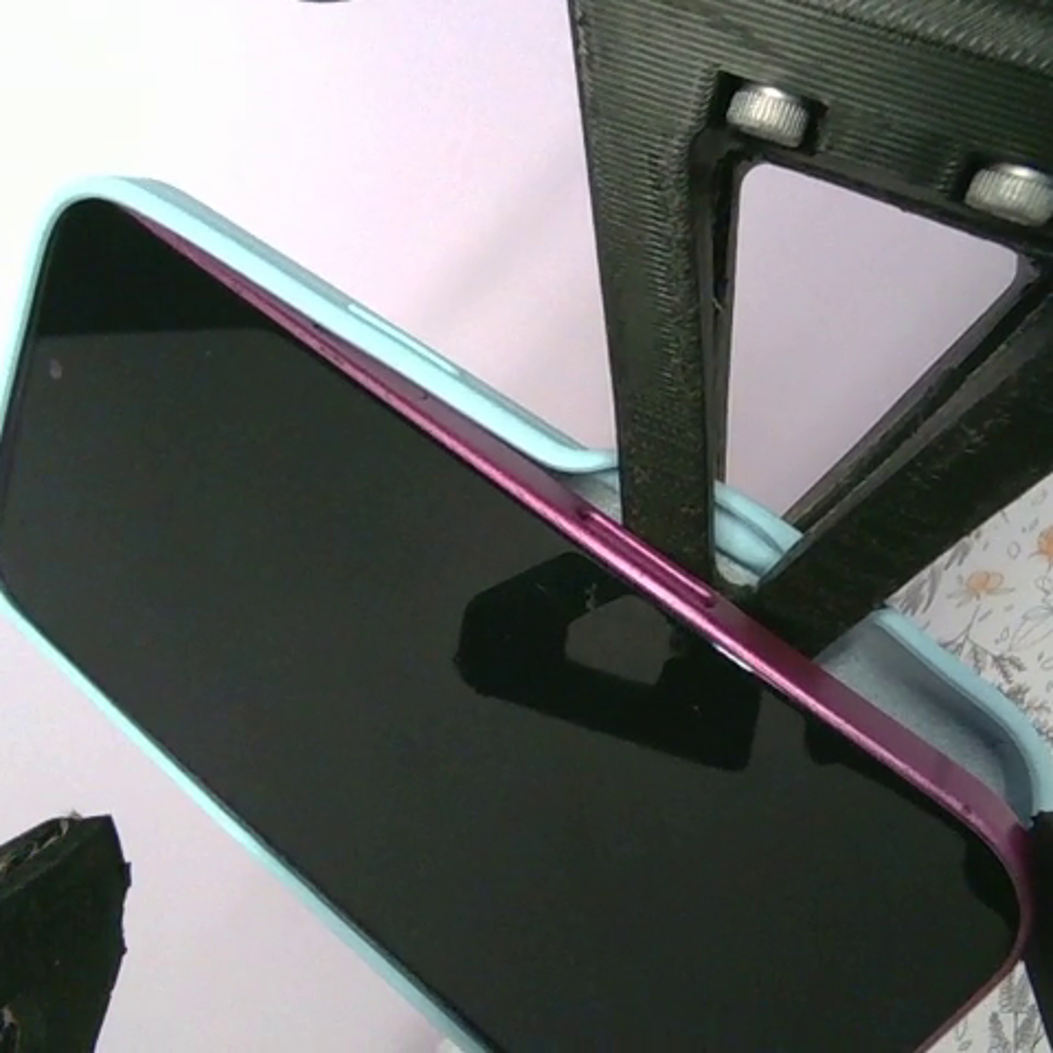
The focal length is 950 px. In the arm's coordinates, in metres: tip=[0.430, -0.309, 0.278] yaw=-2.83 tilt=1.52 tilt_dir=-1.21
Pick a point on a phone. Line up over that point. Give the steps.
Phone: at (448, 725)
Spot straight below the gripper: (757, 1018)
Offset right in the picture ≈ -0.009 m
Offset up in the picture ≈ 0.020 m
Picture right, in the arm's axes = (cos(yaw), sin(yaw)) = (cos(-2.83), sin(-2.83)) = (-0.952, -0.307)
Picture up, in the arm's axes = (-sin(yaw), cos(yaw)) = (0.307, -0.952)
Move = offset right × picture right + offset up × picture up = -0.009 × (-0.952, -0.307) + 0.020 × (0.307, -0.952) = (0.015, -0.016) m
Goal = tip + move = (0.430, -0.309) + (0.015, -0.016) = (0.445, -0.325) m
Length of the move = √(0.015² + (-0.016)²) = 0.022 m
Lined up to begin with (within 0.02 m)? 0.022 ≥ 0.02, so no
